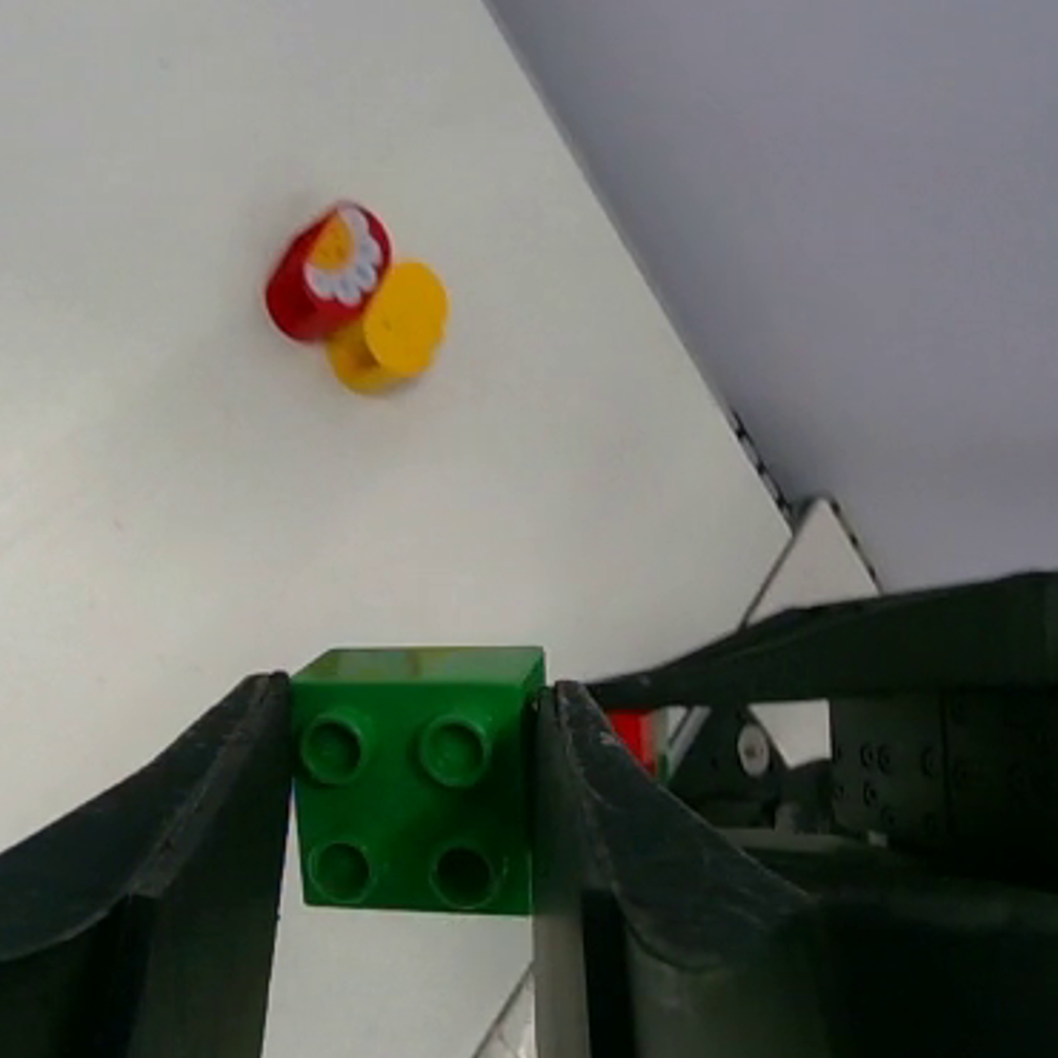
Q1. What is the longest measurement of the red lego at [333, 261], in centimetres?
A1. Roughly 7 centimeters

Q2. Let's figure out how wide the red lego at [333, 261] is. Answer in centimetres.
A2. Roughly 4 centimeters

Q3. What's the as-the-crow-flies distance from the green brick at [410, 733] to the red lego at [333, 261], in centimetres?
A3. Roughly 40 centimeters

